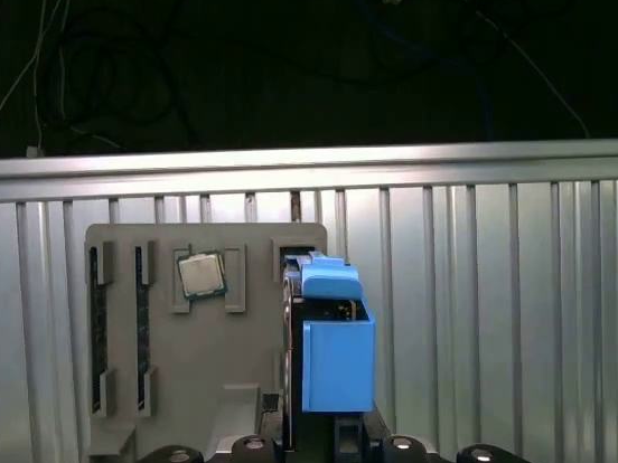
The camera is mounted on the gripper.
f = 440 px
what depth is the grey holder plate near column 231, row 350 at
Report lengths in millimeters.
382 mm
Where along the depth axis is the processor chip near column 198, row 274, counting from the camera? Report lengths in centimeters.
36.8 cm
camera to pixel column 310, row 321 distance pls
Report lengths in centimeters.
11.8 cm
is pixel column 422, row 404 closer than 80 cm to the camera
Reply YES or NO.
YES
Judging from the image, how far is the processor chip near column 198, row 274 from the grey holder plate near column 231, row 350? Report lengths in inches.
2.9 in
